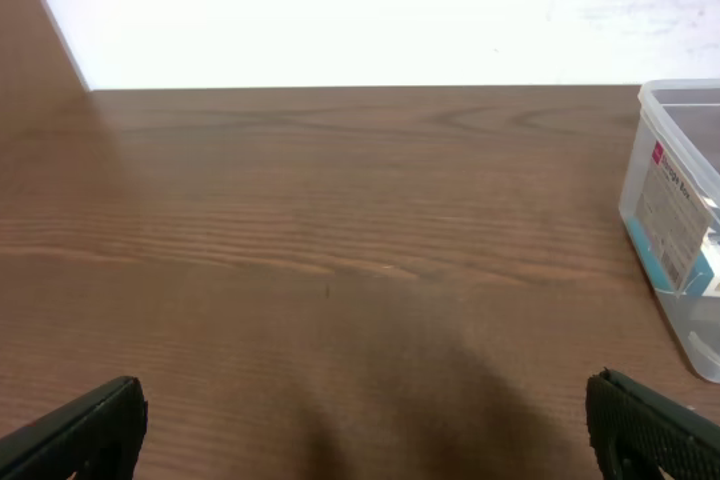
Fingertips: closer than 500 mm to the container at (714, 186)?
yes
